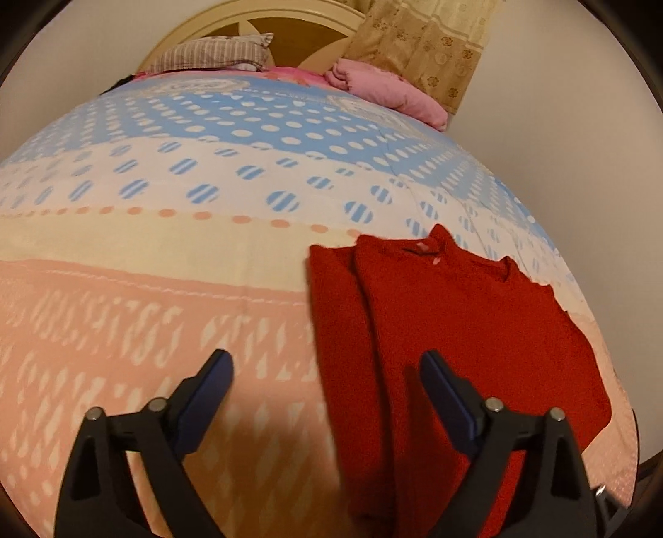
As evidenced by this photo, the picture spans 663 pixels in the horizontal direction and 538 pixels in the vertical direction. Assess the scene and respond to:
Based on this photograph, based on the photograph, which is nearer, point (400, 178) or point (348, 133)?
point (400, 178)

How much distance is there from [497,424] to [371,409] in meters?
0.067

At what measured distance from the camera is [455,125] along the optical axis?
140.3 cm

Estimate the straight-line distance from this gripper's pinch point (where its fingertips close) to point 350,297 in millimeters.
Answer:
38

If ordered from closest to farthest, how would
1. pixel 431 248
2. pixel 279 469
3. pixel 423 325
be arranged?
pixel 279 469 < pixel 423 325 < pixel 431 248

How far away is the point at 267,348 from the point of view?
136mm

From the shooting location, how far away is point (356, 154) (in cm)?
35.9

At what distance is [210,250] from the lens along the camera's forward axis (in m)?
0.166

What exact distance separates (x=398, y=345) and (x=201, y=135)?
34.6 centimetres

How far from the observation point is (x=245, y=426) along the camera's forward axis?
0.107 metres

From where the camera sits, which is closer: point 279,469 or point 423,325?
point 279,469

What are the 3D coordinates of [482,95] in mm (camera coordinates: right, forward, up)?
(1143, 1174, 1354)

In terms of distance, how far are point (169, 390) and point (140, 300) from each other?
60mm

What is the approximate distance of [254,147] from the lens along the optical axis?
284 millimetres

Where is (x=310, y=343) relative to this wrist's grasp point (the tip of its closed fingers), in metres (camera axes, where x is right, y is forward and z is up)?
(-0.008, 0.016, 0.000)

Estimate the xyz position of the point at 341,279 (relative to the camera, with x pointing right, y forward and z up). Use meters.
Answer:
(0.011, 0.163, 0.003)

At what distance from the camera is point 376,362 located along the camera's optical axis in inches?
5.03

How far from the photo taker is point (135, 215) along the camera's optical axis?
0.163m

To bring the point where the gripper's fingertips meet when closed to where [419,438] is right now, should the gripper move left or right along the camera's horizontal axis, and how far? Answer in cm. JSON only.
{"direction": "right", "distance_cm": 4.7}

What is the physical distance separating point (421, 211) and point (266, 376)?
26.3cm

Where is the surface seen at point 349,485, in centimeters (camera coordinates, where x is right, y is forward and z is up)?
(1.3, 9.7, -10.1)

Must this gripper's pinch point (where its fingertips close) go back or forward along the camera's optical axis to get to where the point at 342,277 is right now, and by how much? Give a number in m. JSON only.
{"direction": "forward", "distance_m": 0.033}

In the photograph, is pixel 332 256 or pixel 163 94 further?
pixel 163 94

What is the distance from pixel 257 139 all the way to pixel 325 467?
1.208 feet

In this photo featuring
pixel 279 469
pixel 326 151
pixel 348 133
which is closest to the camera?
pixel 279 469

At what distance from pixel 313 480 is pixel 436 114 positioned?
133.6 cm

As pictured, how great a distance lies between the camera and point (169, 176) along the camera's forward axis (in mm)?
202
